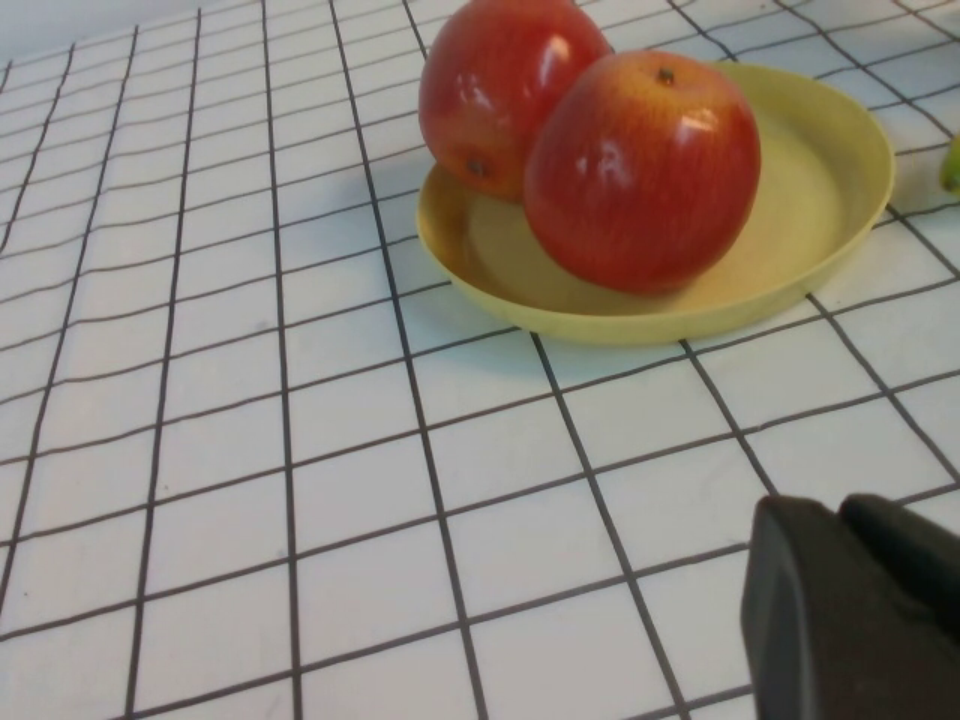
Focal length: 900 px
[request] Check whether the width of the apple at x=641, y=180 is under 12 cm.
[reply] yes
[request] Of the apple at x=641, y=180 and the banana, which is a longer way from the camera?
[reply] the banana
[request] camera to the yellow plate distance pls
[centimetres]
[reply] 36.7 cm
